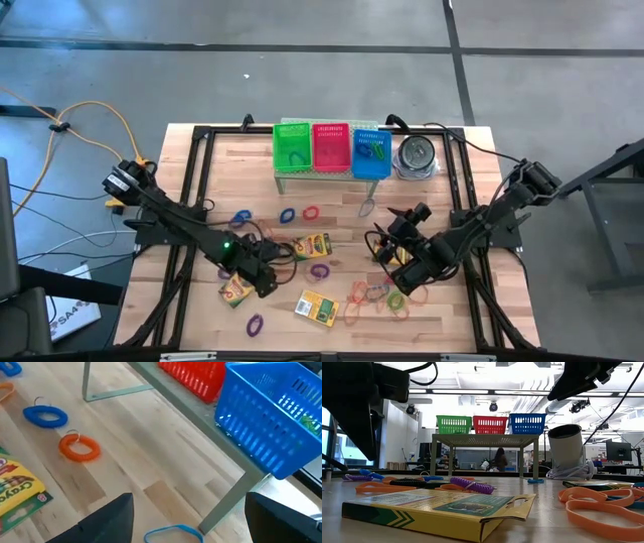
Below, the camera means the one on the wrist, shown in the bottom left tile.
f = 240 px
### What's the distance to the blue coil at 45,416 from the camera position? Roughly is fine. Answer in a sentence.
The range from the camera to the blue coil at 45,416 is 376 millimeters.

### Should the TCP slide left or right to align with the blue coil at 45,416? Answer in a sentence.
In this image, the blue coil at 45,416 sits on the gripper's left.

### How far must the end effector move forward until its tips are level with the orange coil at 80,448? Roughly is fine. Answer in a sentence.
The gripper's remaining advance to be level with the orange coil at 80,448 is 245 millimeters.

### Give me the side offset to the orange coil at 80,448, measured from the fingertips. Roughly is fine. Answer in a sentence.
For the fingers to line up with the orange coil at 80,448, the hand should shift 146 millimeters to the left.

